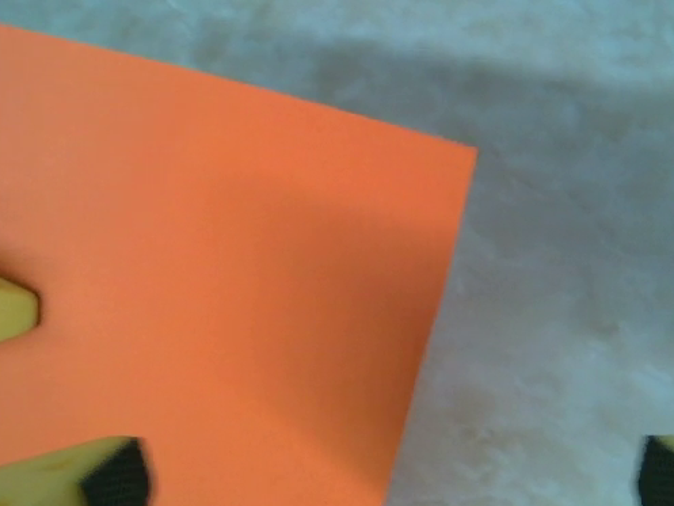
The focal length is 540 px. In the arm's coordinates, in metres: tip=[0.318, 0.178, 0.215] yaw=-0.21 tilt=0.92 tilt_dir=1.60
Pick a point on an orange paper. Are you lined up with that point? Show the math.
Orange paper: pixel (233, 247)
Spot straight below the gripper: (512, 492)
Error right in the picture ≈ -0.068 m
Error up in the picture ≈ 0.073 m
Picture right, in the arm's axes = (cos(yaw), sin(yaw)) = (cos(-0.21), sin(-0.21)) = (0.978, -0.208)
Picture up, in the arm's axes = (-sin(yaw), cos(yaw)) = (0.208, 0.978)
Move = error right × picture right + error up × picture up = -0.068 × (0.978, -0.208) + 0.073 × (0.208, 0.978) = (-0.051, 0.086) m
Goal = tip + move = (0.318, 0.178) + (-0.051, 0.086) = (0.267, 0.264) m
Distance to move = √((-0.051)² + 0.086²) = 0.100 m
Lined up (within 0.02 m)? 0.100 ≥ 0.02, so no
